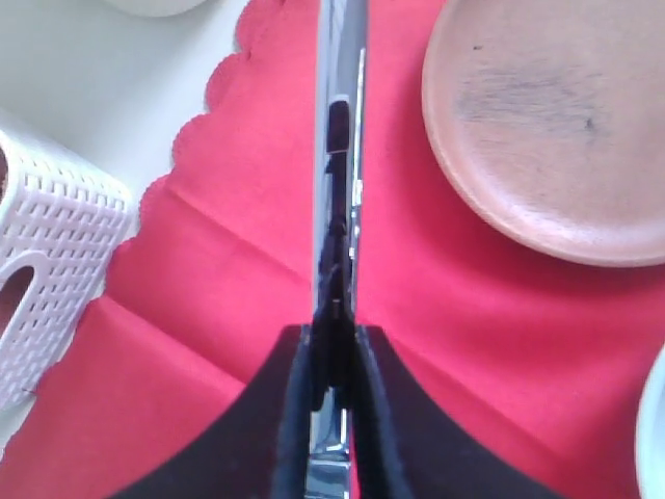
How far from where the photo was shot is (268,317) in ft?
0.79

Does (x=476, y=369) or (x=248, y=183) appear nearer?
(x=476, y=369)

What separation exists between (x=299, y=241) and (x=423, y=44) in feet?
0.35

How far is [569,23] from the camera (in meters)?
0.22

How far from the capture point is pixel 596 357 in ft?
0.70

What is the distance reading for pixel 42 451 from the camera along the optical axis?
0.25 meters

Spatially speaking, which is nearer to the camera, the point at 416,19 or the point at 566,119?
the point at 566,119

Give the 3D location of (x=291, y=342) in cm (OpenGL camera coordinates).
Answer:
(-0.8, -2.4, -10.5)

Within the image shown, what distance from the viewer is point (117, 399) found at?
24.6 centimetres

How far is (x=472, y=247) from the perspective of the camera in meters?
0.23

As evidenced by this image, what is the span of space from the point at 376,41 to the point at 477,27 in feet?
0.15

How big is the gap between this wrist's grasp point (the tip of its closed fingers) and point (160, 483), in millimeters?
63

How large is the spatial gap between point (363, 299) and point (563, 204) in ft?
0.31

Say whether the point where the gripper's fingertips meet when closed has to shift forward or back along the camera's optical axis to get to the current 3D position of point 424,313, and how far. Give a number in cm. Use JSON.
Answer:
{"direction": "forward", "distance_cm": 10.8}

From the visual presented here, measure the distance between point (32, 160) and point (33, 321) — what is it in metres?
0.08

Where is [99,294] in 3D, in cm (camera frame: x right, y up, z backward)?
(-11.9, -3.5, -26.5)

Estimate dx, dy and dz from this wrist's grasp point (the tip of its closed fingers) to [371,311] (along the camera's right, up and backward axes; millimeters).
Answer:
(17, -7, -113)

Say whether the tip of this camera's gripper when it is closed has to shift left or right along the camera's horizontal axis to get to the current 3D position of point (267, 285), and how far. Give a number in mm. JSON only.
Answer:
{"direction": "left", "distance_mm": 31}

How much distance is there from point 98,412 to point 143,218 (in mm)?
94

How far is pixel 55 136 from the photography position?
10.74 inches

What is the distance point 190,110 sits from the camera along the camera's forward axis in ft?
0.85

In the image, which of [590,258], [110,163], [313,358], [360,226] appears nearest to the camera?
[313,358]

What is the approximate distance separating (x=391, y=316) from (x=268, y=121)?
11.0 centimetres

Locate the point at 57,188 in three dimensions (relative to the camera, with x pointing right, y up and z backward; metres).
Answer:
(-0.106, 0.015, -0.201)

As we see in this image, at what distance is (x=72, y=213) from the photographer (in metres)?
0.21

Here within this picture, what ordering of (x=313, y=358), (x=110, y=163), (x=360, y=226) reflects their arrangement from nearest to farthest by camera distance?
(x=313, y=358) → (x=360, y=226) → (x=110, y=163)

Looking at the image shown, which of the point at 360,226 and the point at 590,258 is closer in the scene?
the point at 590,258
